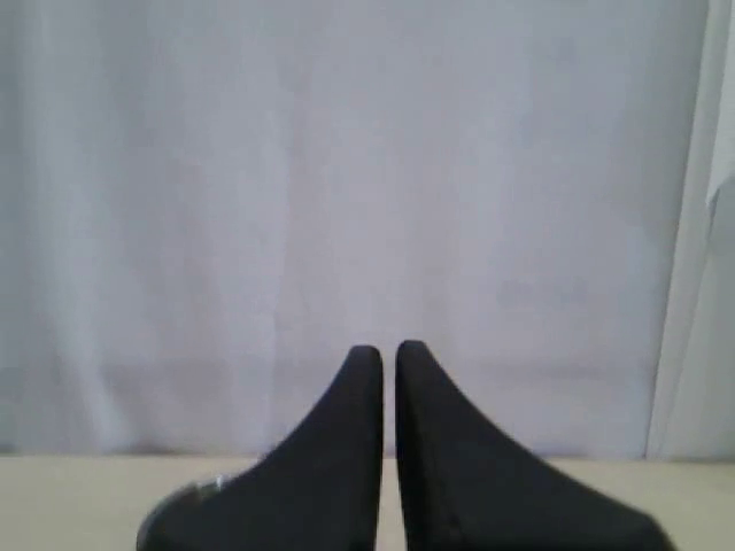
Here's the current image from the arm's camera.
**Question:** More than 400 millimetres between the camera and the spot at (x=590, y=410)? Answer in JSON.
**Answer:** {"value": true}

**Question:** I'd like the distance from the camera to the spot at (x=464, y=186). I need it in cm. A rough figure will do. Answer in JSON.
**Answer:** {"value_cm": 67}

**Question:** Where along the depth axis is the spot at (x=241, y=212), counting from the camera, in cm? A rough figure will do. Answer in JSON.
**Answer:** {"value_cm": 70}

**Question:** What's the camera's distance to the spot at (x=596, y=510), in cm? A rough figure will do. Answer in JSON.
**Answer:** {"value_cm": 6}

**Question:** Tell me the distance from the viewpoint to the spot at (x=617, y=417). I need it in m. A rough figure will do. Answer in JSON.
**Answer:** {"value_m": 0.71}

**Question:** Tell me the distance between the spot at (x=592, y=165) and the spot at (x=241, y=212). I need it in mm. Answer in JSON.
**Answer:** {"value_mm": 420}

